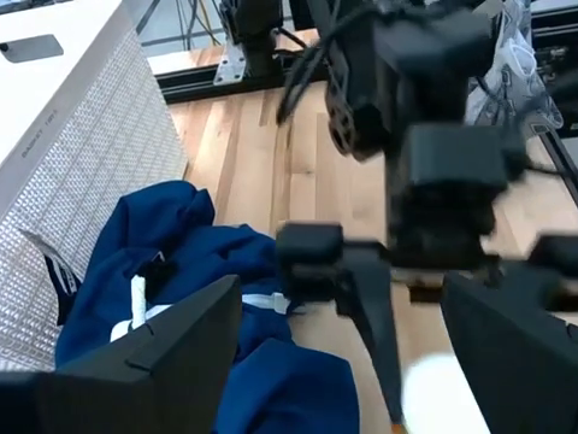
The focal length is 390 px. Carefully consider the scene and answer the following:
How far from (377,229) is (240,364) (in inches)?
9.80

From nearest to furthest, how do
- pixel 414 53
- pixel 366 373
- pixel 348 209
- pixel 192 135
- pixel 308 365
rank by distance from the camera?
1. pixel 414 53
2. pixel 308 365
3. pixel 366 373
4. pixel 348 209
5. pixel 192 135

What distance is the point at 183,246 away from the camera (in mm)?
349

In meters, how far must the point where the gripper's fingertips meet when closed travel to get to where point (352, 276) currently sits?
0.103

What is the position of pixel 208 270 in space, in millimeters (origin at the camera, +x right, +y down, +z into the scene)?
(-65, 44, 324)

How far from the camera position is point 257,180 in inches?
20.56

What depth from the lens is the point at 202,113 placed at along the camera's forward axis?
65.0 centimetres

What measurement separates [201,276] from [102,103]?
0.194m

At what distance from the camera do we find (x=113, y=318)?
0.900 ft

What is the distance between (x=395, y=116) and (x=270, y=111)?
39.7 cm

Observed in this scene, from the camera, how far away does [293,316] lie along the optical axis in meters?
0.386

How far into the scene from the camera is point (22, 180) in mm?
275

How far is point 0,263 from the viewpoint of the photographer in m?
0.256

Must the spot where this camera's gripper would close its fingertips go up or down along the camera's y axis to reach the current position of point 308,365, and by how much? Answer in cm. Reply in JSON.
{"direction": "down", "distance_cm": 6.8}

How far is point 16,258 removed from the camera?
0.269m

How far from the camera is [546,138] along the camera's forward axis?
460 mm

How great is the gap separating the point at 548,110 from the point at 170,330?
451 mm

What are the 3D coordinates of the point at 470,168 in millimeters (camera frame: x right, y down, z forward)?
(86, -23, 181)

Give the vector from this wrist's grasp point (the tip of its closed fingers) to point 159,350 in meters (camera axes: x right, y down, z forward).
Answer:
(-0.037, 0.002, -0.044)

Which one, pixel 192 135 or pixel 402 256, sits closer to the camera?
pixel 402 256

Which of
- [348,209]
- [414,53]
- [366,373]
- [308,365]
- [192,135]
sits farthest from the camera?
[192,135]

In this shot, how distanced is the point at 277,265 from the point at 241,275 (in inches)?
4.08

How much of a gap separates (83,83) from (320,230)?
0.860ft

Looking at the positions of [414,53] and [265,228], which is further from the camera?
[265,228]

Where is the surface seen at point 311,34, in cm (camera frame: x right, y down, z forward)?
(4.2, -33.9, 72.4)

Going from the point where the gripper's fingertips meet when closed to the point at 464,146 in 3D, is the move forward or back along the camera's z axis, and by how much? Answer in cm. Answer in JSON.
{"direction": "forward", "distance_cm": 7.5}

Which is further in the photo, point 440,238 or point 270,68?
point 270,68
